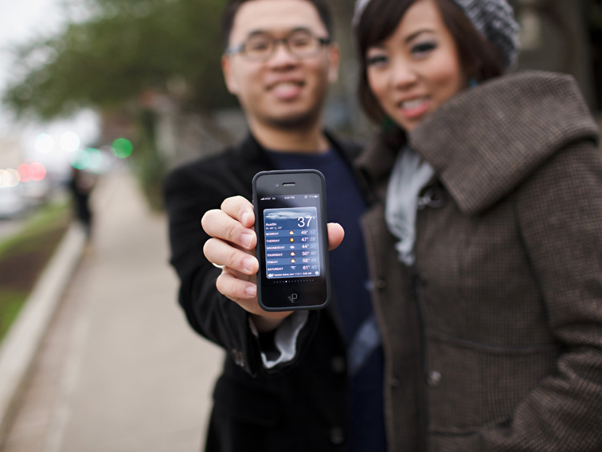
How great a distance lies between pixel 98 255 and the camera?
31.4 ft

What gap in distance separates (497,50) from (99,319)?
216 inches

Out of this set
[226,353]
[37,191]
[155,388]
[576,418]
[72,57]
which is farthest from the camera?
[37,191]

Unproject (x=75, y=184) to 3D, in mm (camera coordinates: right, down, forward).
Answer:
(-4439, -815, 9661)

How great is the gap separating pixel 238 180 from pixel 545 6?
4625 mm

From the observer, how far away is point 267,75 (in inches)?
66.4

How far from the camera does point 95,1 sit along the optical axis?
25.2 ft

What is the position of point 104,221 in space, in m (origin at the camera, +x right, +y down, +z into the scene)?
(-5.65, -0.14, 14.12)

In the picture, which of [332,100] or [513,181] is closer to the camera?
[513,181]

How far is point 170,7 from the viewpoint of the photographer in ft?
26.3

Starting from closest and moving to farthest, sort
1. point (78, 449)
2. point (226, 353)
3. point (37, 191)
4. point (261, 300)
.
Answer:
point (261, 300)
point (226, 353)
point (78, 449)
point (37, 191)

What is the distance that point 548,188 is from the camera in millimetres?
1215

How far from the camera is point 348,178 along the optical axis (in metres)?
1.79

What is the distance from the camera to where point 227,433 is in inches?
60.0

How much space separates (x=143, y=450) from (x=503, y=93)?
3107 millimetres

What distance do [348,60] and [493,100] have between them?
7772mm

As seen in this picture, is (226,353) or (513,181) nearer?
(513,181)

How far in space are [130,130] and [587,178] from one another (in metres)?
33.9

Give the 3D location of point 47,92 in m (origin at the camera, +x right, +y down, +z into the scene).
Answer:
(-3.93, -2.06, 7.63)

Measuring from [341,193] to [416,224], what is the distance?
0.29 m

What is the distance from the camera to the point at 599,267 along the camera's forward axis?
116 cm

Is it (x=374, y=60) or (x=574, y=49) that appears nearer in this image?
(x=374, y=60)

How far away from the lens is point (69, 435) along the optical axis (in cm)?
347
